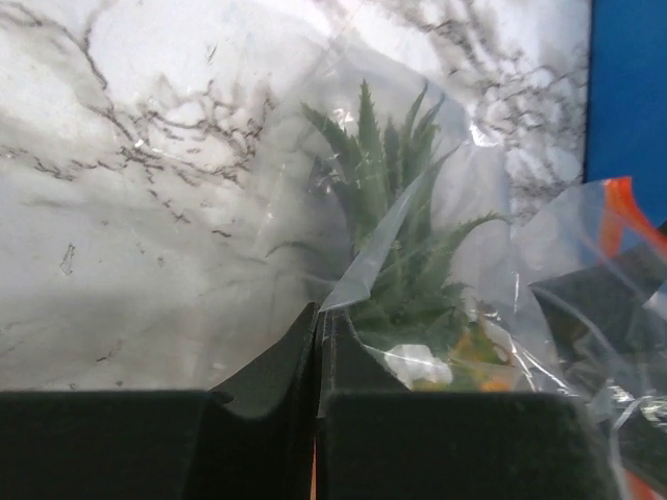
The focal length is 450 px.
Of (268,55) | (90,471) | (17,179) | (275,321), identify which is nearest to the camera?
(90,471)

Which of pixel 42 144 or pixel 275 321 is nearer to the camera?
pixel 42 144

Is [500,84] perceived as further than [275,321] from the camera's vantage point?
Yes

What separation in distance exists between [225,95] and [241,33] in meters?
0.024

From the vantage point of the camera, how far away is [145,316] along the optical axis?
0.164 meters

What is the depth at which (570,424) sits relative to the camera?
3.2 cm

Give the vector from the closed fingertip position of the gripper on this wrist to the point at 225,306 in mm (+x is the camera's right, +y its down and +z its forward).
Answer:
(-40, 3, 36)

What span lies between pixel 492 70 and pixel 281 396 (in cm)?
27.8

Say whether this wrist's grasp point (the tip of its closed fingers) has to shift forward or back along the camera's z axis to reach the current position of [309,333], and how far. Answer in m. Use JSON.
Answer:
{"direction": "back", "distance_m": 0.037}

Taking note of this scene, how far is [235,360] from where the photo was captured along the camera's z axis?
7.58 inches

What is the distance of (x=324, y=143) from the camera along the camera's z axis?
0.676 feet

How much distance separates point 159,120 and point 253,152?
0.126 feet

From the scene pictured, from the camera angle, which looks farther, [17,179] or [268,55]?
[268,55]

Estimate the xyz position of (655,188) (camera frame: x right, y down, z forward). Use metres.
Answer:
(0.264, -0.051, 0.361)

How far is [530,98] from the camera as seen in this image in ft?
1.066

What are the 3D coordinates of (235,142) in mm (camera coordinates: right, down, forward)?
(-38, -42, 177)

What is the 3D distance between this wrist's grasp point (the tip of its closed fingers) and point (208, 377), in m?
0.067

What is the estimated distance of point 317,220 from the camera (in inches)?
8.27

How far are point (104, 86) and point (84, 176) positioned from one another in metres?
0.029

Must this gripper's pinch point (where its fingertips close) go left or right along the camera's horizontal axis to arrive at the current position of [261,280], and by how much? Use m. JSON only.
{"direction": "left", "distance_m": 0.027}

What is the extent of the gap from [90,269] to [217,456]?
13.3cm

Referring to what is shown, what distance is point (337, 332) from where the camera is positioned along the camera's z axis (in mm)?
113

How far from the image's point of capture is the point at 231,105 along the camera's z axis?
174 millimetres

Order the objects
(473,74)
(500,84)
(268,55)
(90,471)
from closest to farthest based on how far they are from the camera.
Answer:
(90,471), (268,55), (473,74), (500,84)

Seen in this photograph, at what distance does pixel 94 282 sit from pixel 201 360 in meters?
0.053

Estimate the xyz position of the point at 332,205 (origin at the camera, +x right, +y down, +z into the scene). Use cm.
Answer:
(0.0, -2.1, 21.5)

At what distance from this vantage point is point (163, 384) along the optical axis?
0.173 metres
